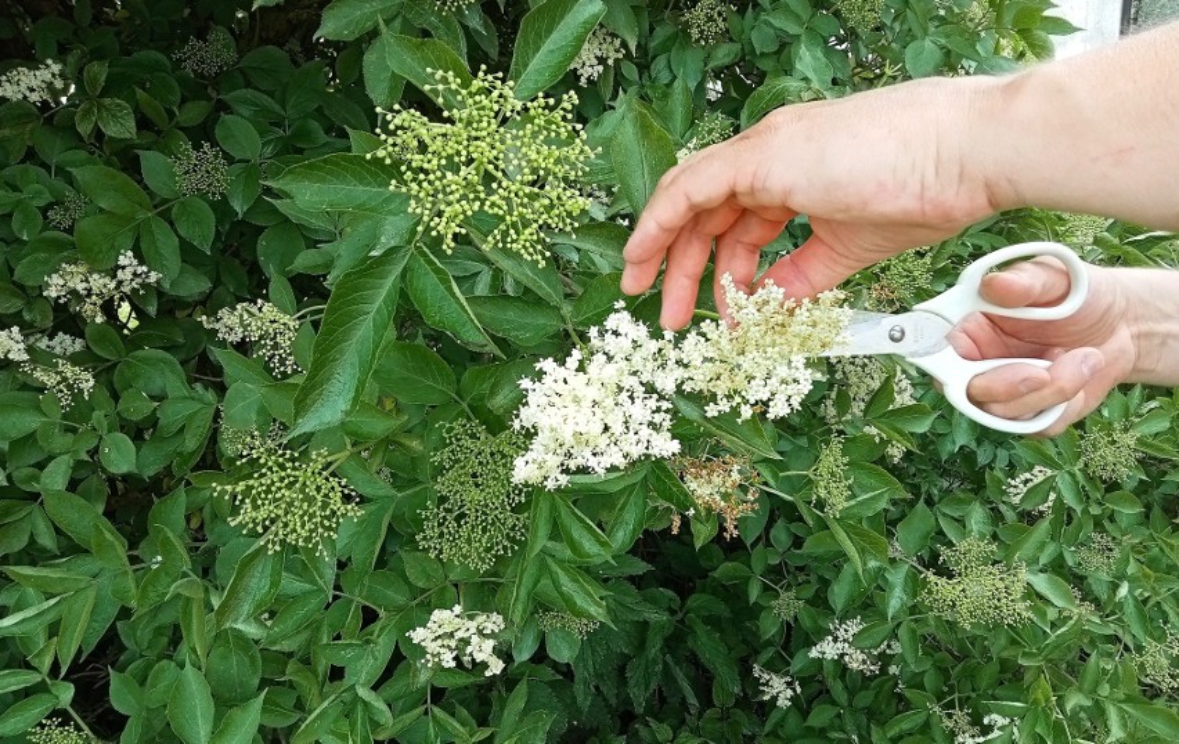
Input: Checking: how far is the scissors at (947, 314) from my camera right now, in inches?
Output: 23.8 in
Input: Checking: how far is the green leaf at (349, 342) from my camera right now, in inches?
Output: 19.4 in
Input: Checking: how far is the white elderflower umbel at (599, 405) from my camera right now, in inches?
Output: 20.3 in
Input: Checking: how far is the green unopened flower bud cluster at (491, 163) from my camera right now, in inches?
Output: 20.0 in
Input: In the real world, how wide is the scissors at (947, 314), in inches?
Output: 2.9 in
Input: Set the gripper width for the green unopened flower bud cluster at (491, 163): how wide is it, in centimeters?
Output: 9.2 cm
